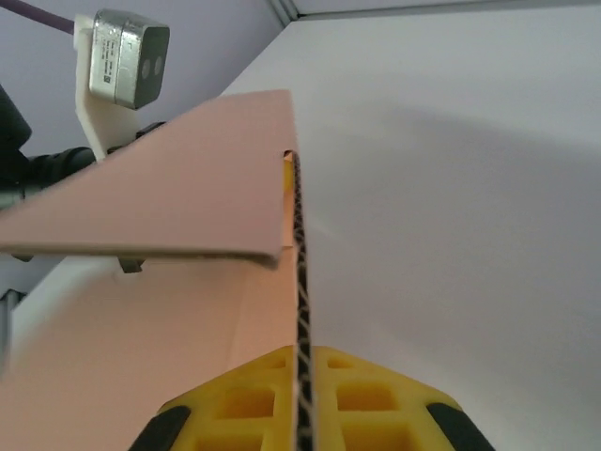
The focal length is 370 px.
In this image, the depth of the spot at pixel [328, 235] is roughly thirty-three centimetres.
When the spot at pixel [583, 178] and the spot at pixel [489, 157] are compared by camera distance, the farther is the spot at pixel [489, 157].
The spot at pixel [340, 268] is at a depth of thirty centimetres.
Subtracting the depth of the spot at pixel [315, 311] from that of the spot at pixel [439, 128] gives four centimetres.
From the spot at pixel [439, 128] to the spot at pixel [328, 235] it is fourteen centimetres.
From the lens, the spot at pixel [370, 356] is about twenty-five centimetres away.
